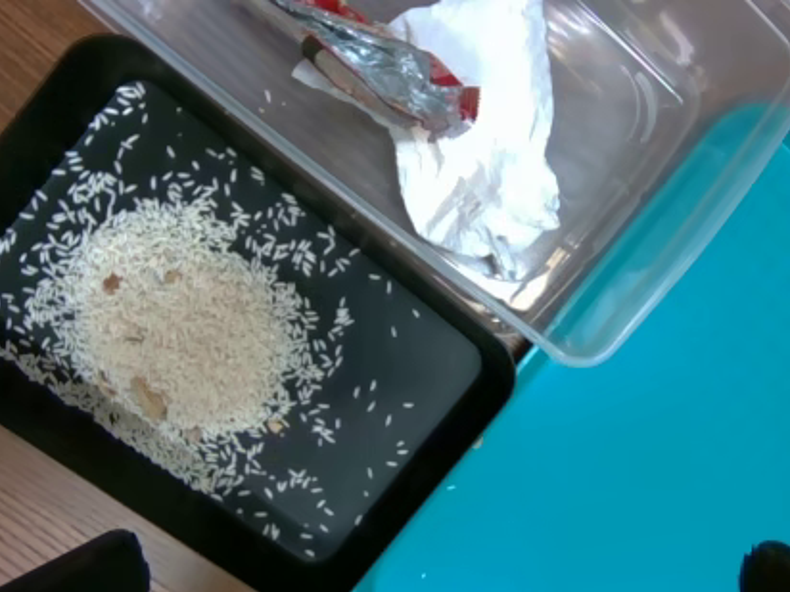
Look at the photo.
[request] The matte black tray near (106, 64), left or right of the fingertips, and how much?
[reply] 17.5 centimeters left
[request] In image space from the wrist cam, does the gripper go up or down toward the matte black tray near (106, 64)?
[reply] Up
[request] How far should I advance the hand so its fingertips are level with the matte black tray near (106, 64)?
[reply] 27.7 centimeters
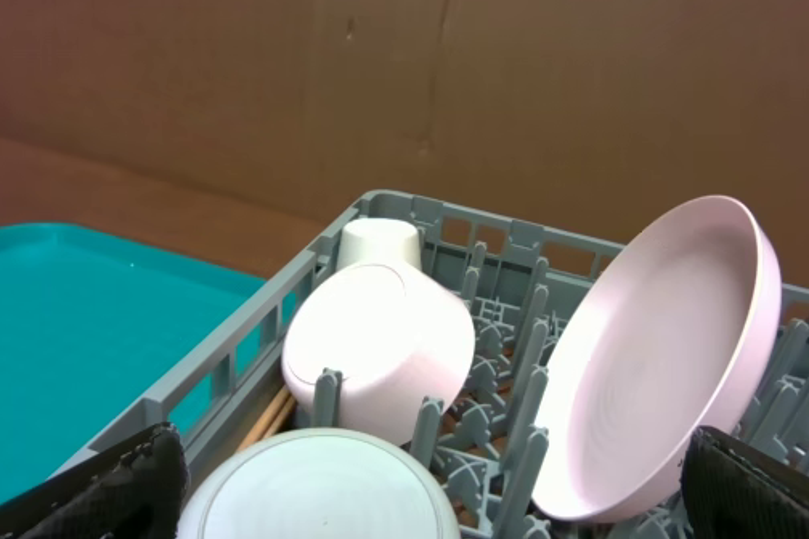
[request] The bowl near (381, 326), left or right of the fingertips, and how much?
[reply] 2.9 centimeters left
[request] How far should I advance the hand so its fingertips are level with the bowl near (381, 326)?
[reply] 17.6 centimeters
